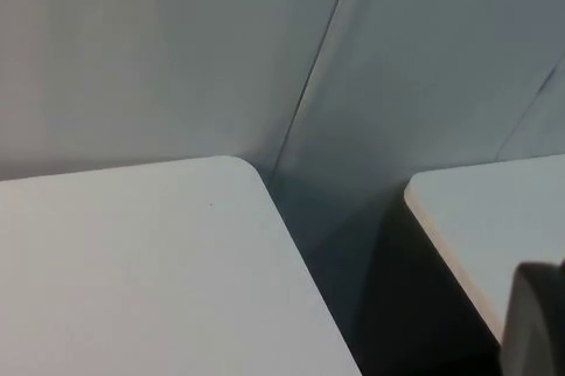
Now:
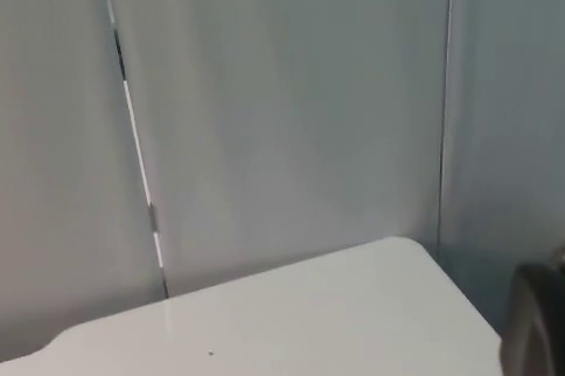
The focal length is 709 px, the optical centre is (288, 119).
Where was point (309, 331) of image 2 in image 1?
[112, 258]
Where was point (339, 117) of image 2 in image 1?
[201, 15]
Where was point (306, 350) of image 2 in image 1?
[103, 283]
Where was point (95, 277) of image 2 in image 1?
out of view
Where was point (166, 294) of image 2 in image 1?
out of view
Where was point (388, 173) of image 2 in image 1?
[241, 88]
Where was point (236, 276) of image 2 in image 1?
[30, 172]
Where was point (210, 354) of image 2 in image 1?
out of view
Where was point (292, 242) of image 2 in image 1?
[109, 144]
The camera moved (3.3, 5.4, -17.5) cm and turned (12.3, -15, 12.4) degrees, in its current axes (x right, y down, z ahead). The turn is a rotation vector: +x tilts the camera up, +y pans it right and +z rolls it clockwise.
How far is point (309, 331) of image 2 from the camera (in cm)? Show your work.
In image 1: (112, 258)
Lens distortion: small
Without the rotation = (112, 258) rotated by (-12.3, 15, -12.4) degrees = (347, 436)
Shift in y = 436 - 331 = 105 px
Pixels from centre = 436 - 119 = 317 px
Depth = (focal length * move down - pixels from centre * move ahead) / shift = (709 * 5.4 - 317 * (-17.5)) / 105 = (3828.6 - (-5547.5)) / 105 = 9376.1 / 105 = 89.3 cm
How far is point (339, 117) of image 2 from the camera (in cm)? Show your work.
In image 1: (201, 15)
Lens distortion: small
Without the rotation = (201, 15) rotated by (-12.3, 15, -12.4) degrees = (383, 169)
Shift in y = 169 - 117 = 52 px
Pixels from centre = 169 - 119 = 50 px
Depth = (focal length * move down - pixels from centre * move ahead) / shift = (709 * 5.4 - 50 * (-17.5)) / 52 = (3828.6 - (-875)) / 52 = 4703.6 / 52 = 90.5 cm
